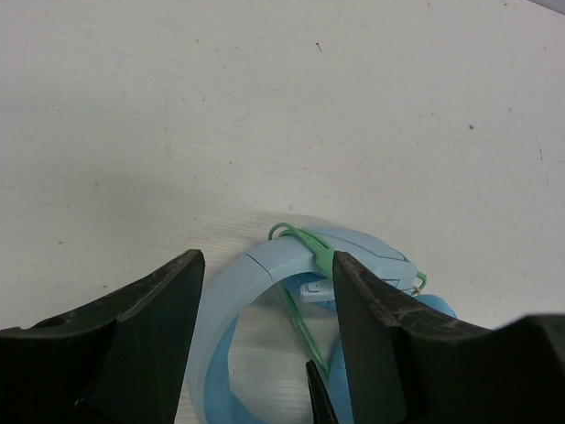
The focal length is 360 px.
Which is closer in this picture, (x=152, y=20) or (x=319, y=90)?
(x=152, y=20)

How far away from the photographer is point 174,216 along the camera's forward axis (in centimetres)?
30.3

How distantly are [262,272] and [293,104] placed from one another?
19.5 centimetres

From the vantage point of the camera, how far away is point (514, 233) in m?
0.417

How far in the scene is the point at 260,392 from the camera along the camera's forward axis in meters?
0.298

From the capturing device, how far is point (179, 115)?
0.321 metres

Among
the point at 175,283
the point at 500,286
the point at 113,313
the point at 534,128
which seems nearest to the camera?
the point at 113,313

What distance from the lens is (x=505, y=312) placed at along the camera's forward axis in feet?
1.285

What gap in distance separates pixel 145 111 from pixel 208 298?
17.7cm

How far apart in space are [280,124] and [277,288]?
0.514ft

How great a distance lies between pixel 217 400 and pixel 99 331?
0.638ft

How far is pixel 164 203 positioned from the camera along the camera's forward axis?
303 millimetres

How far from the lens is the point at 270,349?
1.007ft

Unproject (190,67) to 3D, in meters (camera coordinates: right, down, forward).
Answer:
(-0.085, -0.134, 0.332)

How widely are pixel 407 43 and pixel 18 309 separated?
18.16 inches

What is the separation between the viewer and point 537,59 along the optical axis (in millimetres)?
488

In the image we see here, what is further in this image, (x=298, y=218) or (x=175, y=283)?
(x=298, y=218)

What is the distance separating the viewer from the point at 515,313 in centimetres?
39.6

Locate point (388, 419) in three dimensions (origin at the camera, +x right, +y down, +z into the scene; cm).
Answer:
(2.3, 4.5, 7.6)

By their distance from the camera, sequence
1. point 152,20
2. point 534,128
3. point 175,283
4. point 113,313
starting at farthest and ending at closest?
point 534,128 > point 152,20 > point 175,283 > point 113,313

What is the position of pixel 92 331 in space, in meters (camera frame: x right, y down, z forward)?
(-0.036, 0.023, 0.067)

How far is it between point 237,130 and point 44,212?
0.173 meters

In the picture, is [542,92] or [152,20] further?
[542,92]
